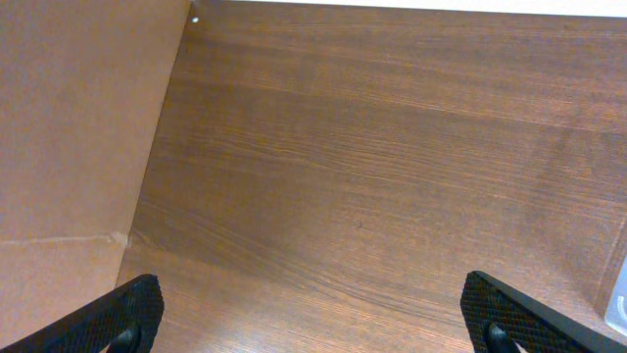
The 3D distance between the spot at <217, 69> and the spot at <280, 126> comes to 6.0 inches.
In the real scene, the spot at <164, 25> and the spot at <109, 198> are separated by 11.2 inches, point to point.
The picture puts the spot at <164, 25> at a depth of 20.1 inches.
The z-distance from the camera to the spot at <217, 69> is 20.3 inches.
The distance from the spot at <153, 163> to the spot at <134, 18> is 8.6 inches.
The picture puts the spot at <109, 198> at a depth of 18.5 inches.
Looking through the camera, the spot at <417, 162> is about 16.5 inches away.
